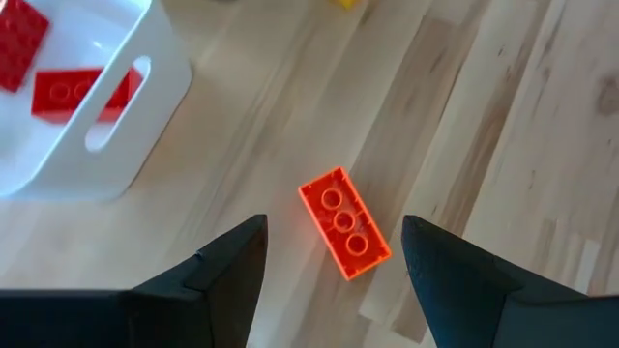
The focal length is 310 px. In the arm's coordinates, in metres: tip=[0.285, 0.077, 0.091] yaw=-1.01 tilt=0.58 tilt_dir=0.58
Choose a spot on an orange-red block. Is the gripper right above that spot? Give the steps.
Orange-red block: pixel (344, 222)
Going straight down, the gripper lands at: (330, 239)
Offset right in the image ≈ 0.009 m
Offset up in the image ≈ 0.010 m
Image right, in the arm's axes = (cos(yaw), sin(yaw)) = (cos(-1.01), sin(-1.01)) = (0.532, -0.847)
Image up, in the arm's axes = (-sin(yaw), cos(yaw)) = (0.847, 0.532)
Move = offset right · image right + offset up · image up = 0.009 · (0.532, -0.847) + 0.010 · (0.847, 0.532) = (0.013, -0.002) m
Target = tip + move = (0.285, 0.077) + (0.013, -0.002) = (0.298, 0.075) m
Length of the move = √(0.013² + (-0.002)²) = 0.013 m
Lined up (within 0.02 m)? 0.013 < 0.02, so yes
